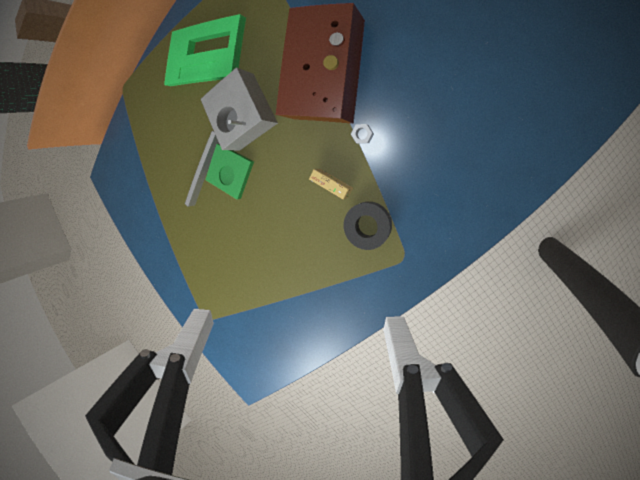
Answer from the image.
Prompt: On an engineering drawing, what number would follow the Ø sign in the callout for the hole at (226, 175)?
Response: 0.034 m

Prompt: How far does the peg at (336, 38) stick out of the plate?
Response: 0.007 m

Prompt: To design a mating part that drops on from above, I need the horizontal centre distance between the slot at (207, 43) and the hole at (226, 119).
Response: 0.172 m

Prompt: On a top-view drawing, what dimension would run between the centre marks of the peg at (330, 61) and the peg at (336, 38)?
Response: 0.032 m

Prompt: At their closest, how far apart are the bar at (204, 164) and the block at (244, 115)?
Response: 0.018 m

